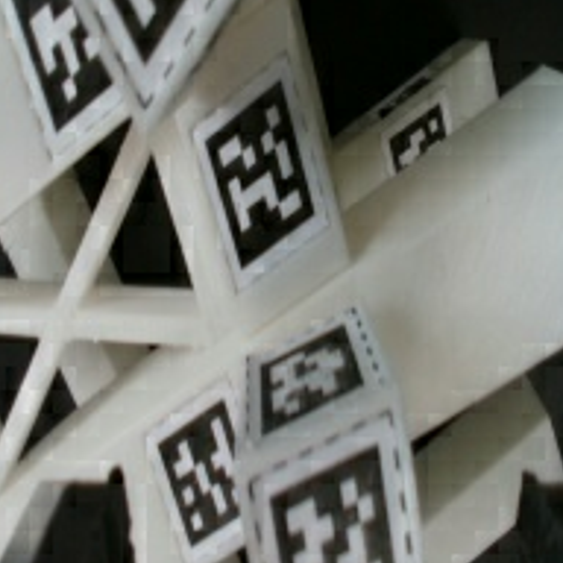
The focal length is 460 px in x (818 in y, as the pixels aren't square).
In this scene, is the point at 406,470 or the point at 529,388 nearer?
the point at 406,470

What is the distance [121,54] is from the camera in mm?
76

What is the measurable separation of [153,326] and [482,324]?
3.35 inches

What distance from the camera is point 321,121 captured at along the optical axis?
0.647 feet

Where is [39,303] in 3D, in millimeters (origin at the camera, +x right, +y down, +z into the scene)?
(-67, 3, 130)

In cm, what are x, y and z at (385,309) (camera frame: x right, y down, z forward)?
(2.5, 0.4, 11.2)

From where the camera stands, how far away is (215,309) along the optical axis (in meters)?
0.121

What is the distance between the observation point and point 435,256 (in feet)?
0.357

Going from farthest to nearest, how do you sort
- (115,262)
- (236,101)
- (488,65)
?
(115,262), (488,65), (236,101)

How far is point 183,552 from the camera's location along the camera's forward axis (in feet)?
0.422

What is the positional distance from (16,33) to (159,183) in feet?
0.356

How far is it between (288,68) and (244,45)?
10mm

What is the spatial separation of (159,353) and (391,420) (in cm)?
8.3

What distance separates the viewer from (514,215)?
10.6 centimetres

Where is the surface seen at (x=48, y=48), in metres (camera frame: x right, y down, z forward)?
(-0.053, -0.030, 0.106)

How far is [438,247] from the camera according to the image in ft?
0.355

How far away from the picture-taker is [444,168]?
119mm

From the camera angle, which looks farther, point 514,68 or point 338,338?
point 514,68

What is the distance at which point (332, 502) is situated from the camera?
0.081 m

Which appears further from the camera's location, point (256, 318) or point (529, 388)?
point (529, 388)

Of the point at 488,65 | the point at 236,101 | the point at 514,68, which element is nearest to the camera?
the point at 236,101

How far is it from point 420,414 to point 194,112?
6.9 centimetres
